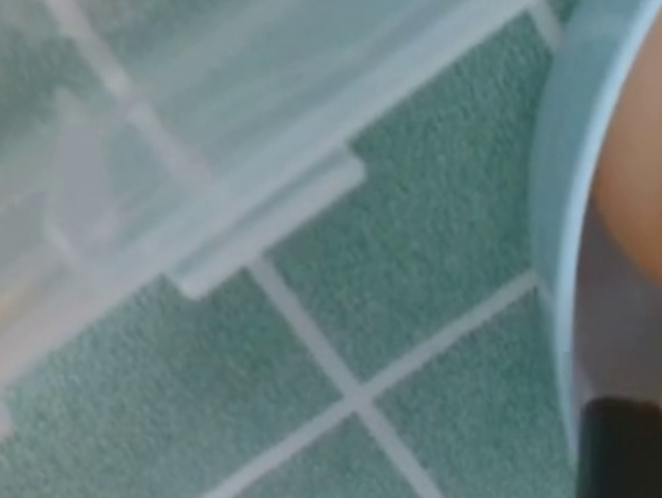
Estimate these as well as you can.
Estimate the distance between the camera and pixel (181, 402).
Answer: Around 15.8 cm.
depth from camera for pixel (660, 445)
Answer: Around 10.3 cm.
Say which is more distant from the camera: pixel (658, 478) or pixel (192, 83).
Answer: Pixel (192, 83).
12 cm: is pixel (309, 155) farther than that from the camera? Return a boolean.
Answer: False
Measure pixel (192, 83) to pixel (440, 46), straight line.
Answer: Around 5.6 cm.
